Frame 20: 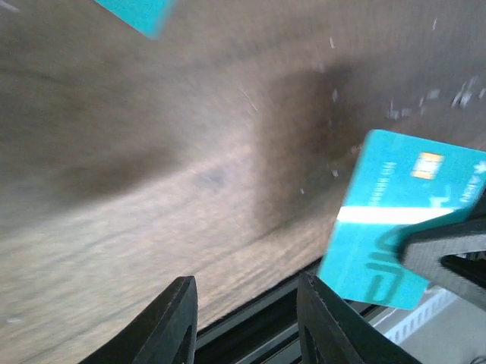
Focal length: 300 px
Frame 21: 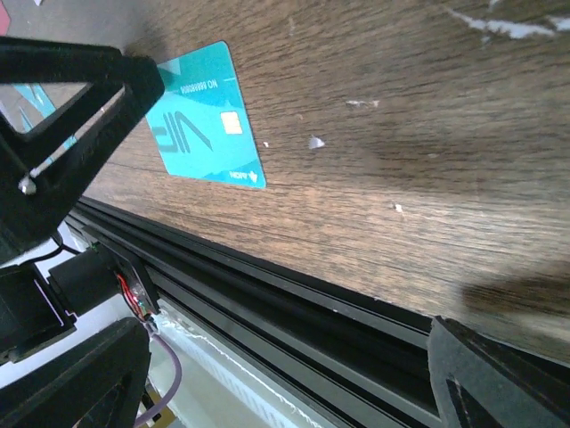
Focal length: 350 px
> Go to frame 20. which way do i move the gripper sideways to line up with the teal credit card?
Right.
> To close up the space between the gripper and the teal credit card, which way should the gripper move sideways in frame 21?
Left.
